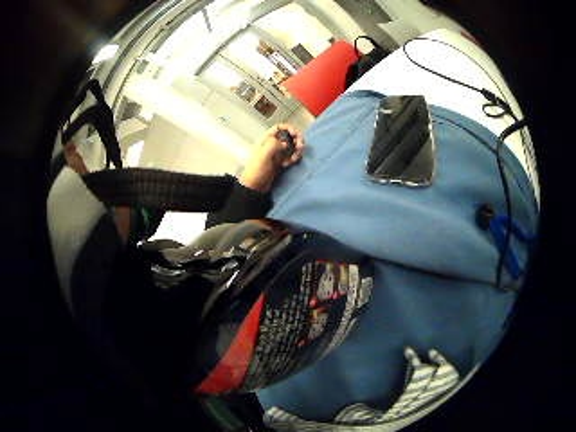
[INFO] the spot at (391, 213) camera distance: 9.6 cm
